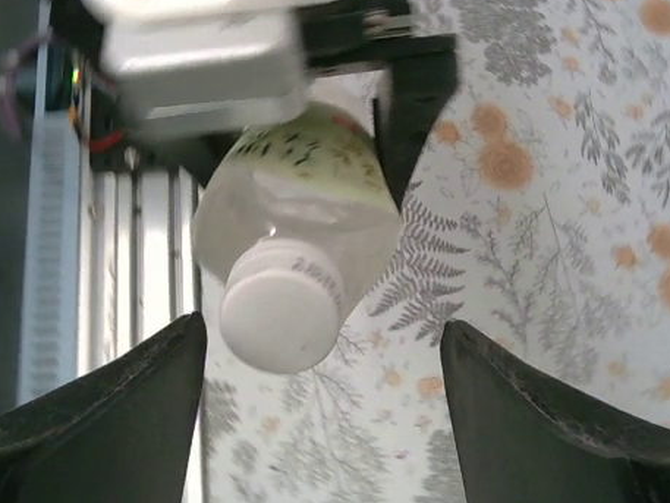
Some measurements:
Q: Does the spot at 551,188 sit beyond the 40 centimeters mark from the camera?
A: Yes.
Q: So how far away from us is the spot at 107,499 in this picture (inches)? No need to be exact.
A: 3 inches.
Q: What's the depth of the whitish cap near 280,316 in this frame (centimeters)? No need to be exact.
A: Depth: 14 centimeters.
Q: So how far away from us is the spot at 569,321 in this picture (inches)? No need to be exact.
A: About 17 inches from the camera.
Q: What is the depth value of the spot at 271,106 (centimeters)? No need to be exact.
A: It's 13 centimeters away.
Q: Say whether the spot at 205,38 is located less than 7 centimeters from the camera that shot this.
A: No.
